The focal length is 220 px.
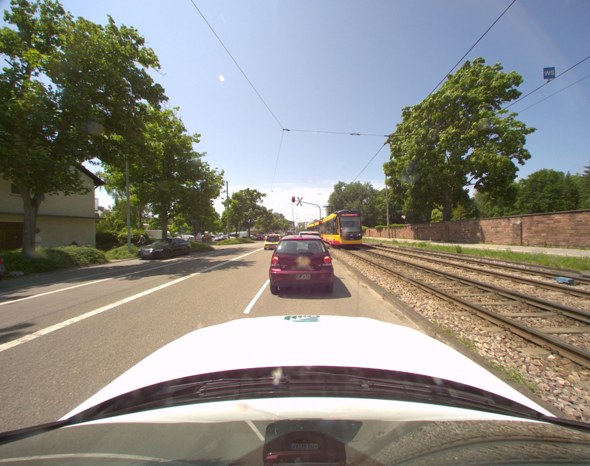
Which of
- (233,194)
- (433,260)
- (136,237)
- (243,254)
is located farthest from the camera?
(233,194)

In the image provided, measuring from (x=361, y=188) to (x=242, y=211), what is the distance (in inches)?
1628

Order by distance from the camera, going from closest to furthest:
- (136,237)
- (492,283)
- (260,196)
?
(492,283), (136,237), (260,196)

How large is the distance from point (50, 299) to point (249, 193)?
45.9 metres

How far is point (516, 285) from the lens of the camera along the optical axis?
606cm

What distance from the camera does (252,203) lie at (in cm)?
5127

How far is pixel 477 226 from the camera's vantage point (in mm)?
18394

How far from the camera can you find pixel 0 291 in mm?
7059

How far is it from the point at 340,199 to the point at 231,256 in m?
60.0

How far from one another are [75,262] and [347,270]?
13.9 metres

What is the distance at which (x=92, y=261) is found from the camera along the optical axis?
498 inches

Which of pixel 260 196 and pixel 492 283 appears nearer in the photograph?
pixel 492 283

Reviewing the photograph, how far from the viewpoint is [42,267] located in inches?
398

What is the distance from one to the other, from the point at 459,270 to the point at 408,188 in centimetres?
1517

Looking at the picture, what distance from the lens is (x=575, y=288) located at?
506 centimetres

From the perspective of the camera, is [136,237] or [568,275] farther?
[136,237]

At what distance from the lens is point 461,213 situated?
7752cm

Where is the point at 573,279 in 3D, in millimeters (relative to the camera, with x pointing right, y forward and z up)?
(7859, 6325, -1355)

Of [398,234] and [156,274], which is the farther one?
[398,234]

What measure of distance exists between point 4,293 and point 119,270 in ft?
13.5

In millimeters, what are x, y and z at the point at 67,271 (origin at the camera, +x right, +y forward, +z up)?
(-11269, 10762, -1904)

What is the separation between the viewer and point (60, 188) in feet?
35.8

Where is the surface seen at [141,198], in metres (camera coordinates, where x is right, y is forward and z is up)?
(-13.19, 18.47, 2.77)
